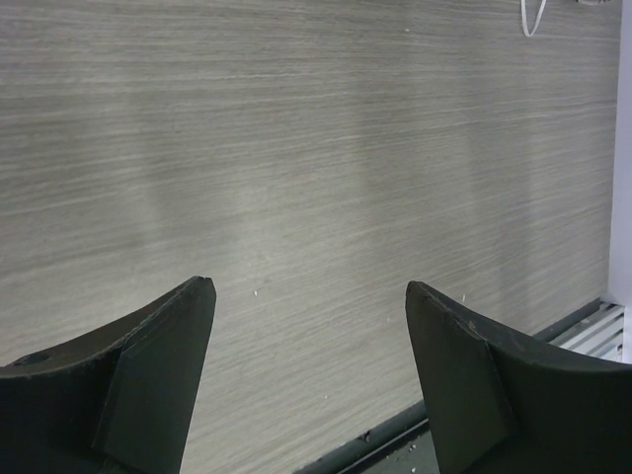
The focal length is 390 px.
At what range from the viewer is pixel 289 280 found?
1.032ft

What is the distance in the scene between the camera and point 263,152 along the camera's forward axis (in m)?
0.289

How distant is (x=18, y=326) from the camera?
0.732 ft

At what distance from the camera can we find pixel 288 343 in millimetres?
321

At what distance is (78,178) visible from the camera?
0.230 metres

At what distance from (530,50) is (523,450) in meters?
0.499

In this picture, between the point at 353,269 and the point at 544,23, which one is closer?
the point at 353,269

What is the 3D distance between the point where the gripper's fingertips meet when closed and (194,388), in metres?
0.053

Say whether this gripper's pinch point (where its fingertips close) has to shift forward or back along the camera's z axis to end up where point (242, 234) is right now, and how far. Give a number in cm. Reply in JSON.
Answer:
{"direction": "forward", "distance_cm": 13.9}

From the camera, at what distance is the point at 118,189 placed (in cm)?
24.1

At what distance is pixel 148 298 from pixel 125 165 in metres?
0.088

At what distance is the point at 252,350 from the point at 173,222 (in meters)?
0.117

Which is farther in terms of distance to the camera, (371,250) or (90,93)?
(371,250)

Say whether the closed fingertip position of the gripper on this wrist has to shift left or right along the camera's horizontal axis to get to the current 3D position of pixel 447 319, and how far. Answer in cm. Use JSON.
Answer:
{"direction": "right", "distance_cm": 3.8}

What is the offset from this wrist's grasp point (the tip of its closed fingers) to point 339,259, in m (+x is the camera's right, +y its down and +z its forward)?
(0.023, -0.001, 0.188)

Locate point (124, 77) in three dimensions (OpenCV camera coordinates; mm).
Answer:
(-118, -99, 236)

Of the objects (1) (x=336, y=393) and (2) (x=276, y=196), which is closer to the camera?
(2) (x=276, y=196)

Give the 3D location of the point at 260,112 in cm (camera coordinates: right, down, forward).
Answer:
(-4.2, -9.3, 28.4)

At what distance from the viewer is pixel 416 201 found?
377 mm

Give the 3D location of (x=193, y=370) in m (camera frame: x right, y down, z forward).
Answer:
(-0.040, 0.042, 0.124)

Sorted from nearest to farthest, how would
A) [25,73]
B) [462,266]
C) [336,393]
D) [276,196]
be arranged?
[25,73]
[276,196]
[336,393]
[462,266]

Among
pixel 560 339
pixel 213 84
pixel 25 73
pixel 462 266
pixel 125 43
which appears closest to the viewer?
pixel 25 73

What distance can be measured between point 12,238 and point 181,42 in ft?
0.512

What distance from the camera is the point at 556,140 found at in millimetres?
493

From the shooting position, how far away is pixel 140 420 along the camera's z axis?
0.086 m

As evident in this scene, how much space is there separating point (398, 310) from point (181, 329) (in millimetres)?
299

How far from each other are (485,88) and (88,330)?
1.392ft
